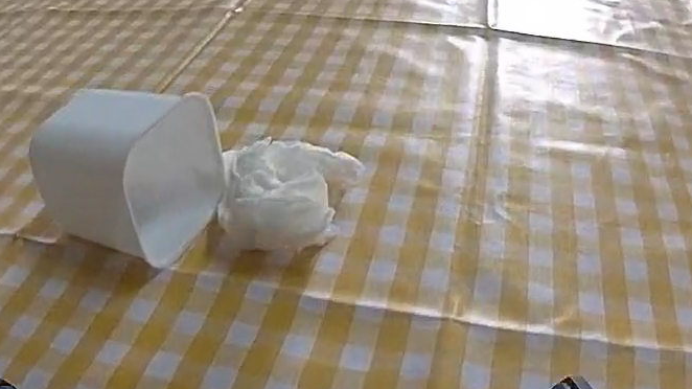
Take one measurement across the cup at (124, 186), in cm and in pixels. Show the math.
True size ≈ 6.7 cm
Opposite edges: (120, 253), (131, 91)
Apparent size = √((131 − 120)² + (253 − 91)²) = 162 px
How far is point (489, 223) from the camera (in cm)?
27.1
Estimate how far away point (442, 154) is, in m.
0.315
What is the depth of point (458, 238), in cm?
26.6
